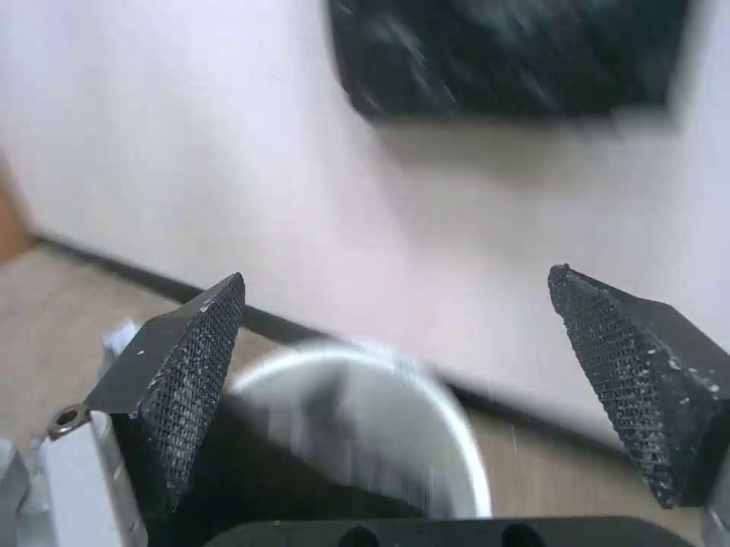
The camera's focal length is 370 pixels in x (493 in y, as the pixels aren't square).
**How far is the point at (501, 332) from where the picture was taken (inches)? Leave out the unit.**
22.5

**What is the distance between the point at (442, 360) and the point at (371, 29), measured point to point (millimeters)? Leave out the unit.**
419

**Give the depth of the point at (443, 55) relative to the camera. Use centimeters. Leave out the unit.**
38.8

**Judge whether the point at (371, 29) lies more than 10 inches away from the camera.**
yes

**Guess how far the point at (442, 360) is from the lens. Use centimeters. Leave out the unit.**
65.0

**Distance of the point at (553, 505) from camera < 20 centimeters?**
no

